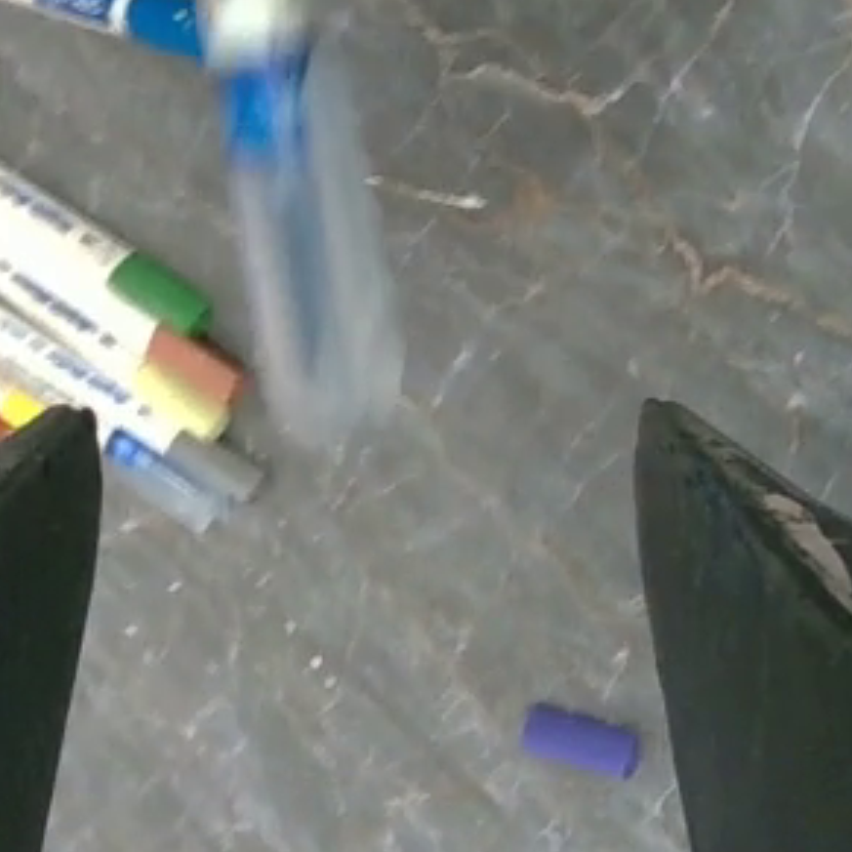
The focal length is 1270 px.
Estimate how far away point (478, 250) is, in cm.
31.8
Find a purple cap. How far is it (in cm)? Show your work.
Location: (572, 736)
Endpoints: (526, 725), (636, 757)
Apparent span = √((636 - 526)² + (757 - 725)²) = 115 px
True span ≈ 3.0 cm
Depth = focal length · true span / apparent span = 1270 · 3.0 / 115 = 33.1 cm
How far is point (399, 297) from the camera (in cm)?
33.4
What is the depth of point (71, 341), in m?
0.390
